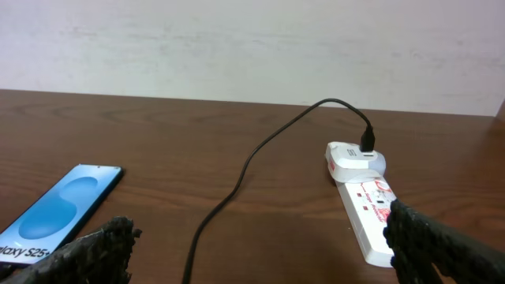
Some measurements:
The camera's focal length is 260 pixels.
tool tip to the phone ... 29.1 centimetres
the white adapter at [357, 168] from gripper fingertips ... 26.2 centimetres
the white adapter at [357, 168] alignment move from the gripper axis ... right 13.2 centimetres; down 9.3 centimetres
